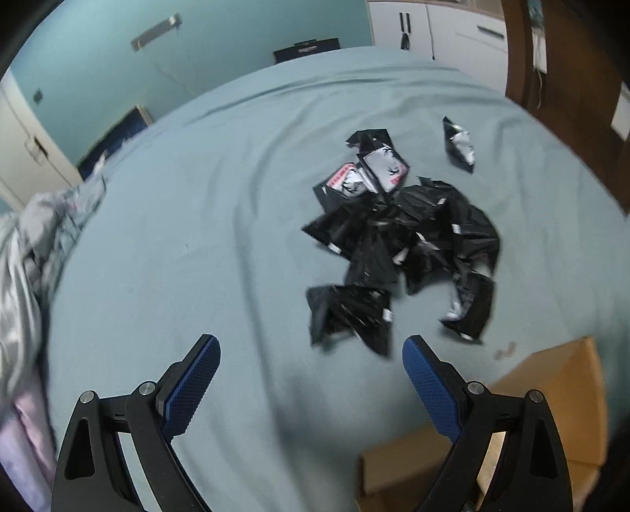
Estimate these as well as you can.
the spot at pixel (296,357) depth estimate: 0.179 metres
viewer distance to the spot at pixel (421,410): 0.143 metres
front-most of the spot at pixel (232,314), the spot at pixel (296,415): the spot at pixel (296,415)
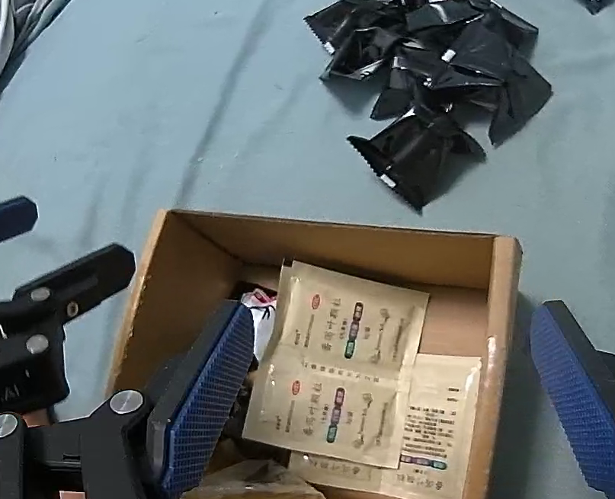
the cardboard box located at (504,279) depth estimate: 0.155 metres
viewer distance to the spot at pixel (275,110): 0.333 metres
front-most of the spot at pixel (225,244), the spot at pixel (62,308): the spot at pixel (62,308)
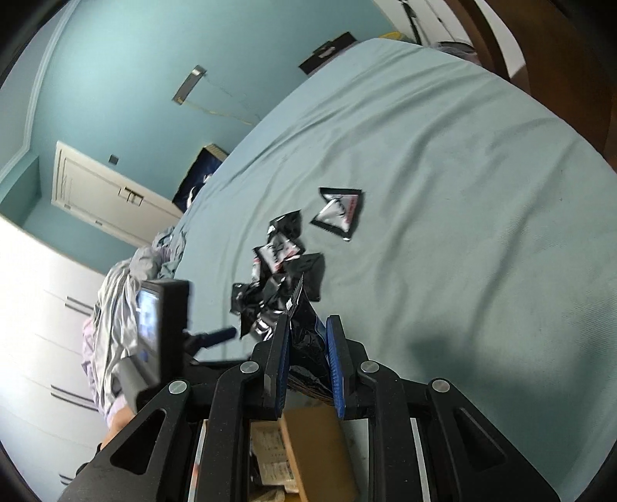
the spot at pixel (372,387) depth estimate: 0.067 metres
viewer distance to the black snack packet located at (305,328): 0.123 metres
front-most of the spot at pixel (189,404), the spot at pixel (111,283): the spot at pixel (189,404)
